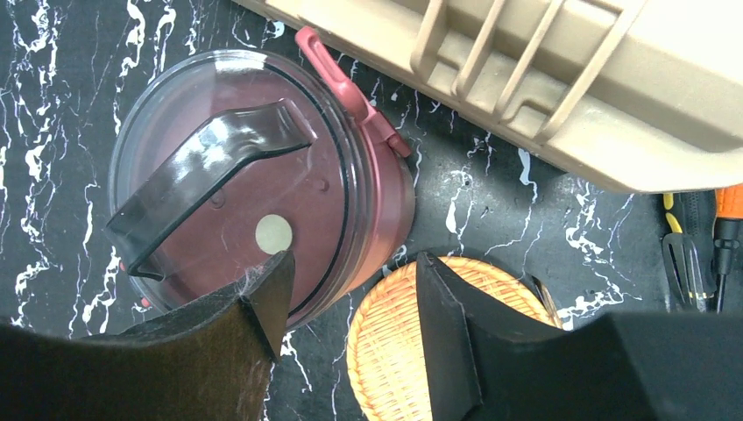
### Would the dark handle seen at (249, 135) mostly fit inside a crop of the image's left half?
yes

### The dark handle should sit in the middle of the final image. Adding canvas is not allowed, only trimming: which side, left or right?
right

